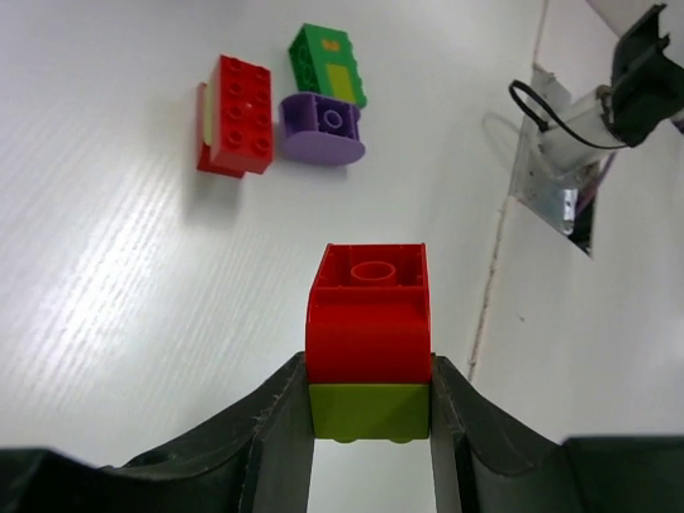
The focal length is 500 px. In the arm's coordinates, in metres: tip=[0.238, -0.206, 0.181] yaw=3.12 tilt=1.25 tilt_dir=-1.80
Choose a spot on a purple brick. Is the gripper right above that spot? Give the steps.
Purple brick: at (323, 127)
Going straight down, the gripper lands at: (372, 366)
Offset right in the picture: about 0.040 m (measured parallel to the ground, though from here the point appears left of the landing spot)
Offset up in the picture: about 0.197 m
Picture right, in the arm's axes = (cos(yaw), sin(yaw)) = (cos(3.12), sin(3.12)) = (-1.000, 0.022)
Picture up, in the arm's axes = (-sin(yaw), cos(yaw)) = (-0.022, -1.000)
Move = offset right * picture right + offset up * picture up = 0.040 * (-1.000, 0.022) + 0.197 * (-0.022, -1.000) = (-0.044, -0.196) m
New position = tip + move = (0.238, -0.206) + (-0.044, -0.196) = (0.194, -0.402) m
Length of the move = sqrt((-0.044)^2 + (-0.196)^2) = 0.201 m
Lined up (within 0.02 m)? 0.201 >= 0.02, so no
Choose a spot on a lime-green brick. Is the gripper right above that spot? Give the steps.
Lime-green brick: at (370, 412)
Going straight down, the gripper lands at: (372, 366)
Offset right in the picture: about -0.008 m
Offset up in the picture: about -0.015 m
Picture right, in the arm's axes = (cos(yaw), sin(yaw)) = (cos(3.12), sin(3.12)) = (-1.000, 0.022)
Picture up, in the arm's axes = (-sin(yaw), cos(yaw)) = (-0.022, -1.000)
Move = offset right * picture right + offset up * picture up = -0.008 * (-1.000, 0.022) + (-0.015) * (-0.022, -1.000) = (0.008, 0.015) m
New position = tip + move = (0.238, -0.206) + (0.008, 0.015) = (0.246, -0.191) m
Length of the move = sqrt(0.008^2 + 0.015^2) = 0.017 m
Lined up (within 0.02 m)? 0.017 < 0.02, so yes
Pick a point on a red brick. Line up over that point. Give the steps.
Red brick: at (240, 113)
Going straight down, the gripper lands at: (372, 366)
Offset right in the picture: about -0.023 m
Offset up in the picture: about 0.166 m
Picture right, in the arm's axes = (cos(yaw), sin(yaw)) = (cos(3.12), sin(3.12)) = (-1.000, 0.022)
Picture up, in the arm's axes = (-sin(yaw), cos(yaw)) = (-0.022, -1.000)
Move = offset right * picture right + offset up * picture up = -0.023 * (-1.000, 0.022) + 0.166 * (-0.022, -1.000) = (0.019, -0.167) m
New position = tip + move = (0.238, -0.206) + (0.019, -0.167) = (0.257, -0.373) m
Length of the move = sqrt(0.019^2 + (-0.167)^2) = 0.168 m
Lined up to begin with (within 0.02 m)? 0.168 >= 0.02, so no
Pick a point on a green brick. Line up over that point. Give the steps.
Green brick: at (328, 66)
Going straight down, the gripper lands at: (372, 366)
Offset right in the picture: about 0.043 m (measured parallel to the ground, though from here the point appears left of the landing spot)
Offset up in the picture: about 0.254 m
Picture right, in the arm's axes = (cos(yaw), sin(yaw)) = (cos(3.12), sin(3.12)) = (-1.000, 0.022)
Picture up, in the arm's axes = (-sin(yaw), cos(yaw)) = (-0.022, -1.000)
Move = offset right * picture right + offset up * picture up = 0.043 * (-1.000, 0.022) + 0.254 * (-0.022, -1.000) = (-0.049, -0.253) m
New position = tip + move = (0.238, -0.206) + (-0.049, -0.253) = (0.189, -0.459) m
Length of the move = sqrt((-0.049)^2 + (-0.253)^2) = 0.258 m
Lined up to begin with (within 0.02 m)? 0.258 >= 0.02, so no
